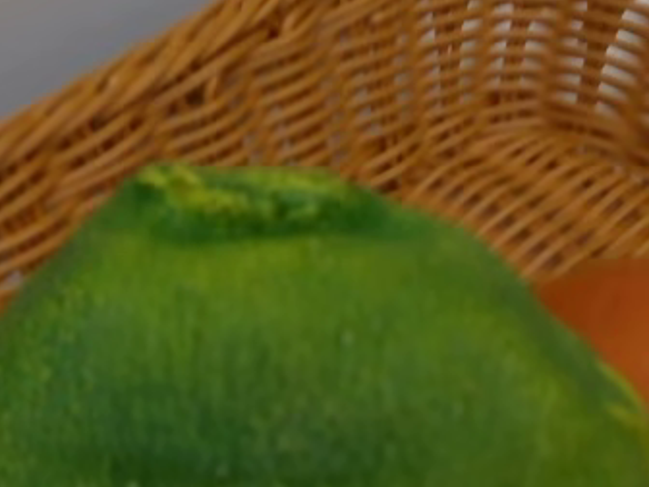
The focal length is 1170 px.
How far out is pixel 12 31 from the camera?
0.28 meters

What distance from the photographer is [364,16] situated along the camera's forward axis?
0.28 m

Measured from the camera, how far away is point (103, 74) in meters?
0.24

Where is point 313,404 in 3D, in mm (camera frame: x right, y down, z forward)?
(-1, 9, 67)

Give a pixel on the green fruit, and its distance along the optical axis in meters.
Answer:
[275,472], 0.066 meters

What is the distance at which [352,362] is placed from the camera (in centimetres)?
6.9

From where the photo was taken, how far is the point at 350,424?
0.221ft

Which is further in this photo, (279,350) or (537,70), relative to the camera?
(537,70)

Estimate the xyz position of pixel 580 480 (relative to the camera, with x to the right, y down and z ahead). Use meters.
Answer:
(0.016, 0.015, 0.074)

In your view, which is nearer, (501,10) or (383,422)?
(383,422)

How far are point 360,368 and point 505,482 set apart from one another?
0.01 meters

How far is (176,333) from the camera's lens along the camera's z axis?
70mm

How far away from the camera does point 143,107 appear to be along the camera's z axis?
241 mm

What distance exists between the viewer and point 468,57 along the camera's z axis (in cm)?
29.9

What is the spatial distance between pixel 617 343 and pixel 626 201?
96mm

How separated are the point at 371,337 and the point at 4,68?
0.23m

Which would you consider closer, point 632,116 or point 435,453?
point 435,453

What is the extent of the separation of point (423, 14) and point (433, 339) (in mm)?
224
